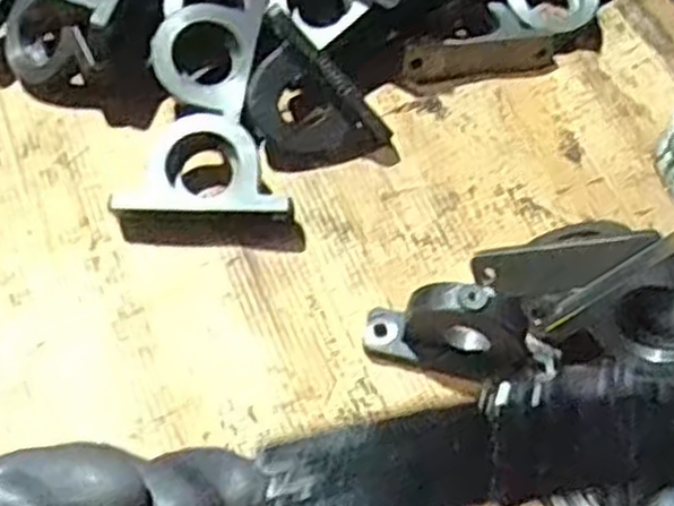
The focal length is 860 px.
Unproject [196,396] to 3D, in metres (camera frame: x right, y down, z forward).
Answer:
(-0.110, 0.113, 0.682)

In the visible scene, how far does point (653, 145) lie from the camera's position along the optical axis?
0.790 m

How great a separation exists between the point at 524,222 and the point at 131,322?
1.138ft

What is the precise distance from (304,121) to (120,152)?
6.67 inches

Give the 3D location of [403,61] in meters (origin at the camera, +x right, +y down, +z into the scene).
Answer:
(0.063, -0.182, 0.812)

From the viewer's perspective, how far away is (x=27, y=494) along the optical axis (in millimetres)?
187

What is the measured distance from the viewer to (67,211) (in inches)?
30.10

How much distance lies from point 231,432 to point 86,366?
12.6 centimetres

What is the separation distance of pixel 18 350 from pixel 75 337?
0.145 feet

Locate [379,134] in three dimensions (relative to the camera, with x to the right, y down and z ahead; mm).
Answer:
(39, -108, 779)

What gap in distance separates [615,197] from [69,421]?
19.82 inches

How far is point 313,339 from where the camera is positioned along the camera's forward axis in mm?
706

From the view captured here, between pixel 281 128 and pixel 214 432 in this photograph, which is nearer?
pixel 214 432

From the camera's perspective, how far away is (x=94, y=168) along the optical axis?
78.7cm

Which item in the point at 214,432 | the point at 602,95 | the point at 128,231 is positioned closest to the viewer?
the point at 214,432

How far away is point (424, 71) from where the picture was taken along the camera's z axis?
821mm

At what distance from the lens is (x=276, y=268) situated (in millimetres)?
741

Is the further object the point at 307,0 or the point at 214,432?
the point at 307,0

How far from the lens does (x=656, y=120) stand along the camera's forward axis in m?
0.818

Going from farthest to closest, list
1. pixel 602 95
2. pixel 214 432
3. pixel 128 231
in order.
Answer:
pixel 602 95
pixel 128 231
pixel 214 432

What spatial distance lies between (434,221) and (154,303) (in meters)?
0.250

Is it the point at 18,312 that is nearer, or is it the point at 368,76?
the point at 18,312

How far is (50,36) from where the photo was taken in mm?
845
